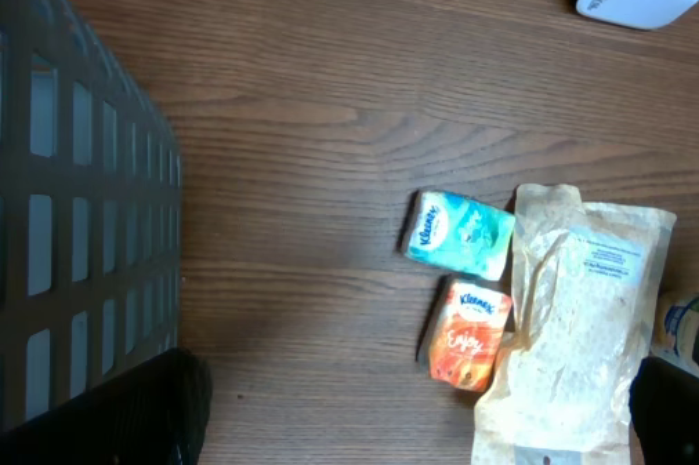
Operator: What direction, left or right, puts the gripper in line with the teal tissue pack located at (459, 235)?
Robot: right
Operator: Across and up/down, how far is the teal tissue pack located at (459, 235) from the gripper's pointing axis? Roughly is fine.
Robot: right by 3cm, then down by 8cm
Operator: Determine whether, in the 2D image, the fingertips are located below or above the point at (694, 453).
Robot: above
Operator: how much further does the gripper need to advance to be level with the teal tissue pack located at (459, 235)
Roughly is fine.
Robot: 22cm
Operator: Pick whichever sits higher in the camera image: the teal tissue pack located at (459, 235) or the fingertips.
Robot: the teal tissue pack located at (459, 235)
